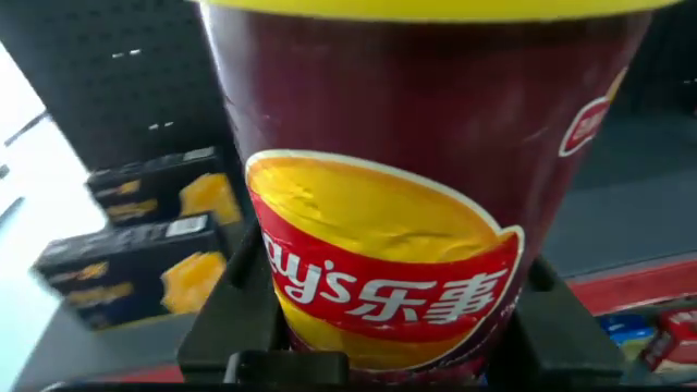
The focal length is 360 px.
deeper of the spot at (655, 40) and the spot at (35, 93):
The spot at (655, 40).
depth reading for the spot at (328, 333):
72 mm.
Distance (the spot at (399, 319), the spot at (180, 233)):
300 mm.
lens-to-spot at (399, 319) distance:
64 mm.
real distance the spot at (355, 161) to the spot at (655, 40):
752 mm.
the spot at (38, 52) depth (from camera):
416 mm.
